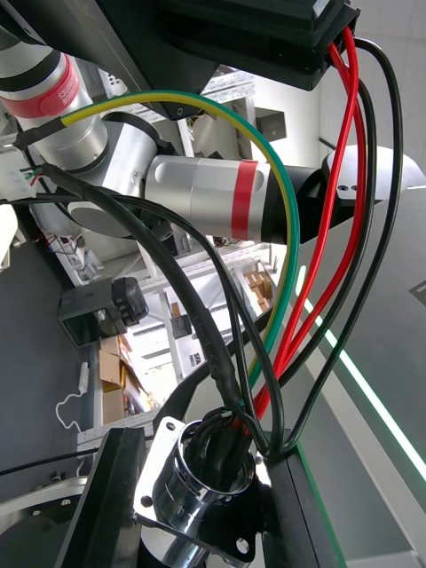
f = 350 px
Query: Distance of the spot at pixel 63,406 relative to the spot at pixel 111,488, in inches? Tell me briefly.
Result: Roughly 103.8 inches.
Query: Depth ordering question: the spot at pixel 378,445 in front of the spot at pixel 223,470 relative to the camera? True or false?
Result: False.
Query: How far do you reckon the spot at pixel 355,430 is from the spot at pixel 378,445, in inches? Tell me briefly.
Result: Somewhere around 0.4 inches.
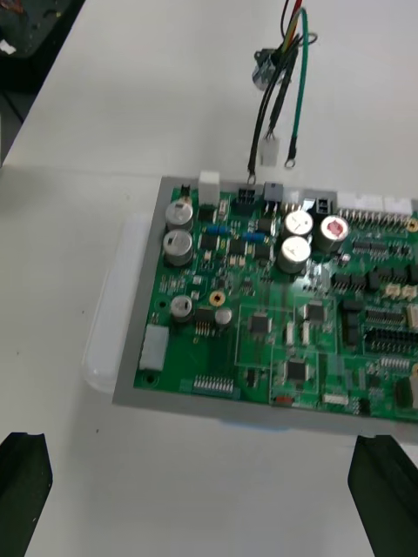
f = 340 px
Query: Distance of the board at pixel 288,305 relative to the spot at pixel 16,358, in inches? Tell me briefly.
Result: Roughly 11.0 inches.
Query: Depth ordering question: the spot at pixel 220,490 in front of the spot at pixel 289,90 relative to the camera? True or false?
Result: True.
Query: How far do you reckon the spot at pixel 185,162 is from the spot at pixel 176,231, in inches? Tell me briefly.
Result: Somewhere around 10.2 inches.
